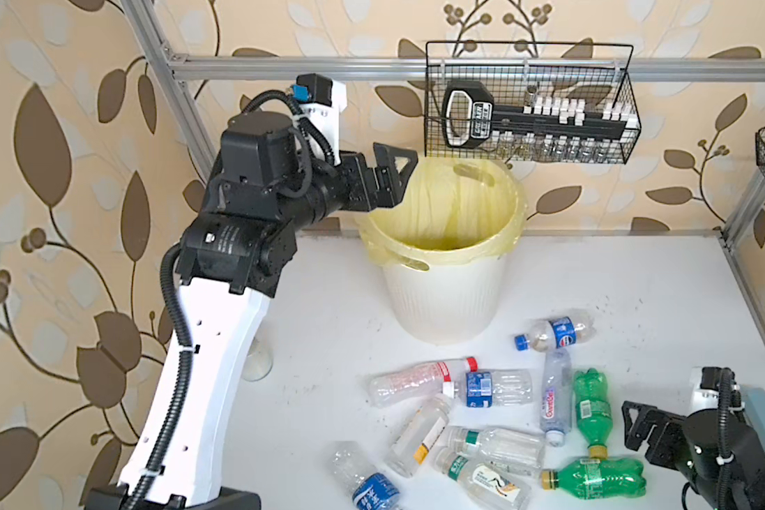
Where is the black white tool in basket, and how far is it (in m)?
(473, 118), 0.853 m
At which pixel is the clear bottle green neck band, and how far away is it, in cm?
(515, 453), 87.7 cm
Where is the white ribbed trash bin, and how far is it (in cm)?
(459, 303), 92.4 cm
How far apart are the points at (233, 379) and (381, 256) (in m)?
0.46
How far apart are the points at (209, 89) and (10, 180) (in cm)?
43.0
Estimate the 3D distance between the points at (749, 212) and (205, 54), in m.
1.19
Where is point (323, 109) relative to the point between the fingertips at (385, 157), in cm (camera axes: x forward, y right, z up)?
-10.0, -5.4, 2.6
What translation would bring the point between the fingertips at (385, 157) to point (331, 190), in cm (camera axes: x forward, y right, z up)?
-10.2, -4.4, -6.0
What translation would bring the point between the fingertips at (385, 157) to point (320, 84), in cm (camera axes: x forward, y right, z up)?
-11.7, -5.2, 4.6
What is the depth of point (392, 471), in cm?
86.4
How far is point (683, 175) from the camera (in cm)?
113.0
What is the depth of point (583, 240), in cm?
122.1
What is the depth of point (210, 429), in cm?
42.5
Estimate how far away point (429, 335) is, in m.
1.04
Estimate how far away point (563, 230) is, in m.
1.23
